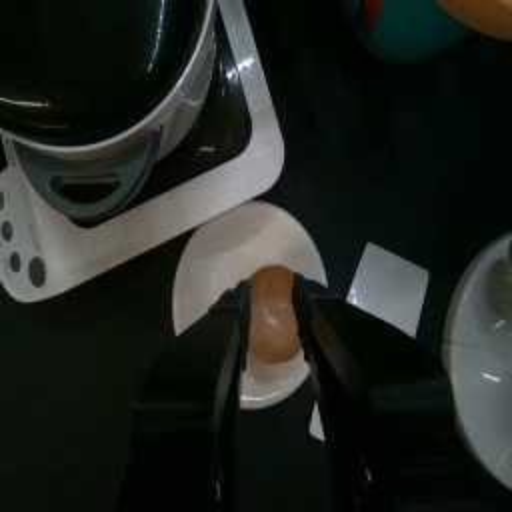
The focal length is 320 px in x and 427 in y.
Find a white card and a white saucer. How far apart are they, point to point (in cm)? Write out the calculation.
White card: pixel (387, 287), depth ≈ 27.6 cm
White saucer: pixel (221, 281), depth ≈ 26.5 cm
Gap across the image ≈ 14.5 cm
Depth gap = 27.6 - 26.5 = 1.1 cm
Straight-line distance = sqrt(gap across the image^2 + depth gap^2) = sqrt(14.5^2 + 1.1^2) = 14.5 cm
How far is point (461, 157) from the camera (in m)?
0.29
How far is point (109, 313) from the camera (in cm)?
26.3
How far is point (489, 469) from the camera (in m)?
0.27
